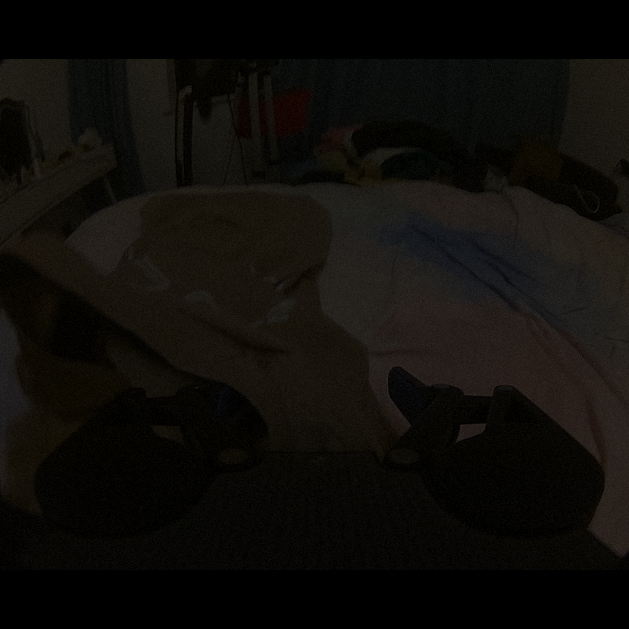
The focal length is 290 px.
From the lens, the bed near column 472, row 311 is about 29.7 centimetres away.
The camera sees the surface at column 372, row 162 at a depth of 104.8 centimetres.
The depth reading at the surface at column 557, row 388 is 20.6 centimetres.
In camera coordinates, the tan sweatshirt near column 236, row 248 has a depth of 35.8 centimetres.
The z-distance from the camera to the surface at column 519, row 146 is 116.4 centimetres.
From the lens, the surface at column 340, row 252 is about 37.7 centimetres away.
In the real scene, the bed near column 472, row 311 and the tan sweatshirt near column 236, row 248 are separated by 29.3 centimetres, point to point.
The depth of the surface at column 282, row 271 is 32.7 centimetres.
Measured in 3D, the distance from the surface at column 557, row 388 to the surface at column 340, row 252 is 30.5 centimetres.
